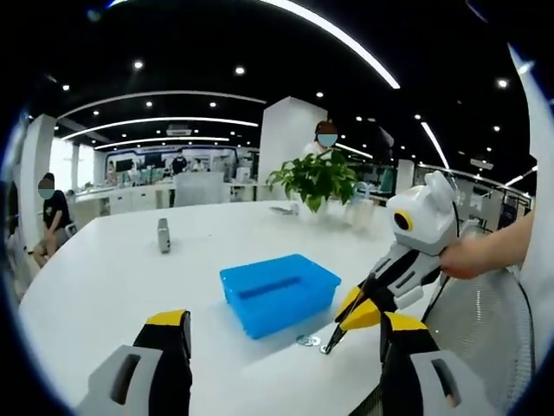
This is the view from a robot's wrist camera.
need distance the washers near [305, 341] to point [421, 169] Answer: roughly 552.7 cm
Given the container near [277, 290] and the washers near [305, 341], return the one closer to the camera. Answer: the washers
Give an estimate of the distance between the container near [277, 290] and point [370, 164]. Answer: roughly 457.0 cm
